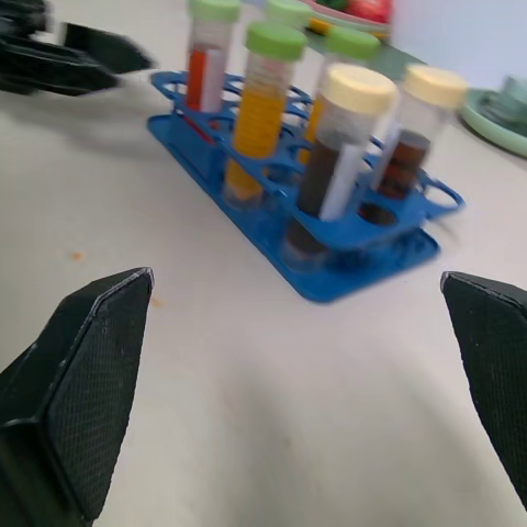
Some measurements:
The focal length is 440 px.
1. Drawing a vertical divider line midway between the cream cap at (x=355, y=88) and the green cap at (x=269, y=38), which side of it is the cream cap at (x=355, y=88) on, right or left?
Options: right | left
right
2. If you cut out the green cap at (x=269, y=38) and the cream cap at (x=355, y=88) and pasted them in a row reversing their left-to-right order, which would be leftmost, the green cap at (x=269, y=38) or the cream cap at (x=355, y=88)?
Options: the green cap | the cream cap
the cream cap
